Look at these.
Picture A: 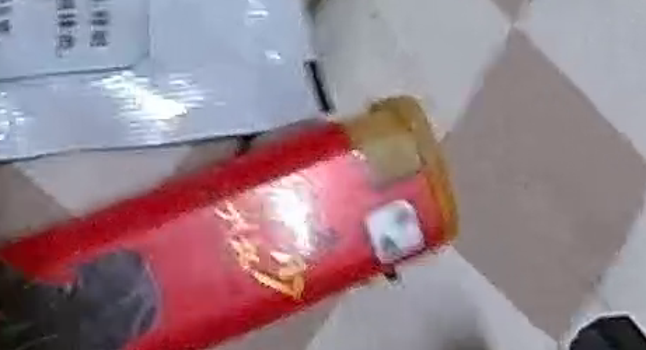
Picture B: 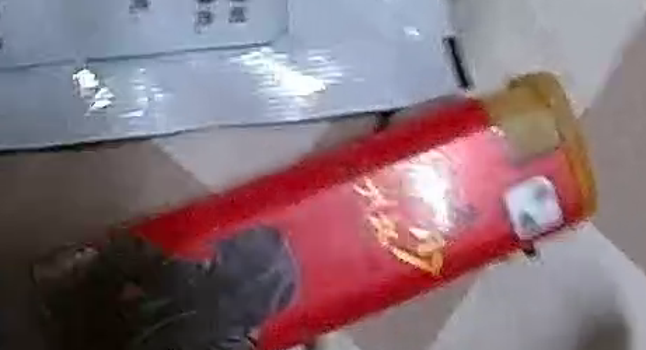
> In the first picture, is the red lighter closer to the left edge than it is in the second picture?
yes
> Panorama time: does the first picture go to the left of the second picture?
no
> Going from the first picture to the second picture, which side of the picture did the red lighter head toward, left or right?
right
